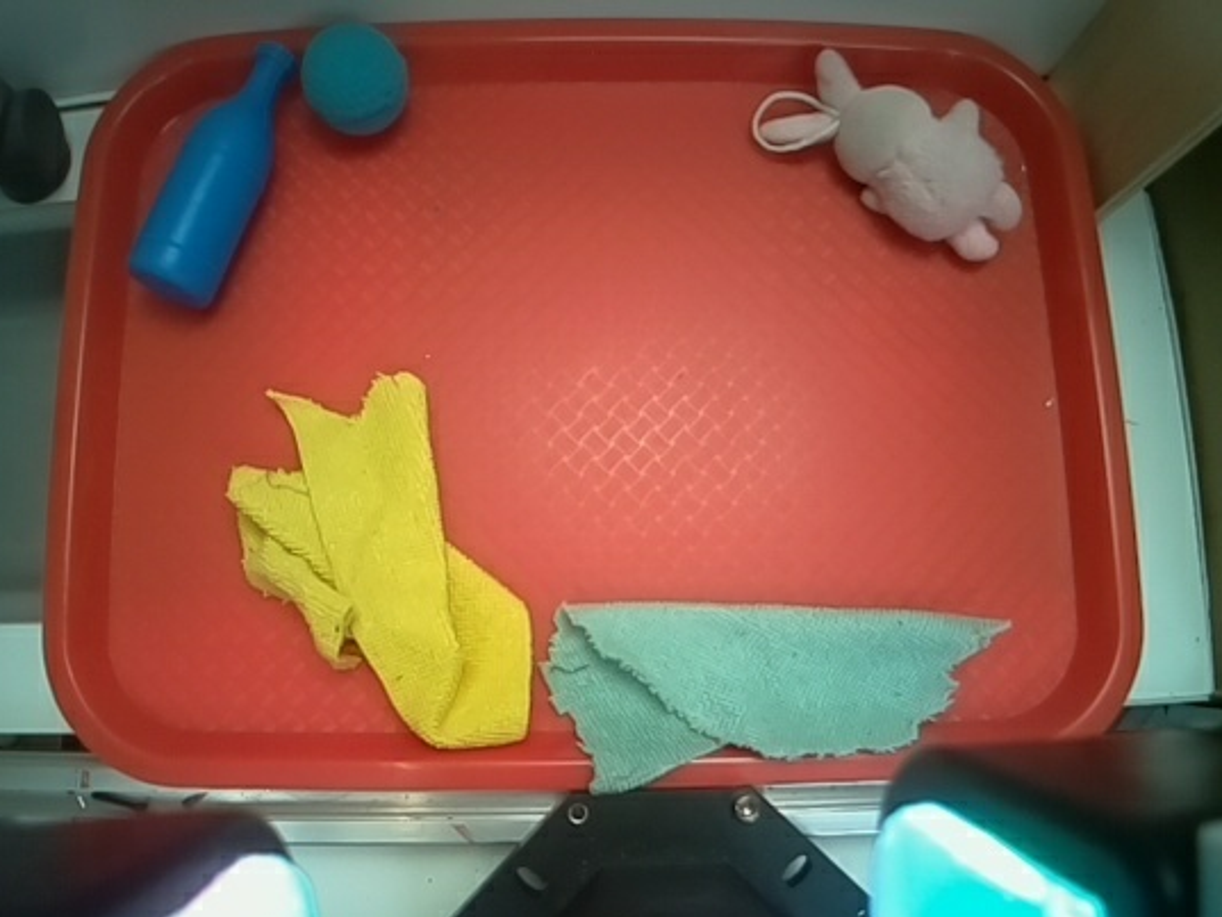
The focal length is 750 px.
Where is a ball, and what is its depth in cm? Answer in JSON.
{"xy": [356, 80], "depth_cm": 29.6}
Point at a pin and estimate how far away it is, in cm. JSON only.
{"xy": [210, 183], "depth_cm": 29.4}
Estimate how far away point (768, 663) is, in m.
0.288
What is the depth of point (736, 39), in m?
0.311
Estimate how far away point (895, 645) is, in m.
0.292
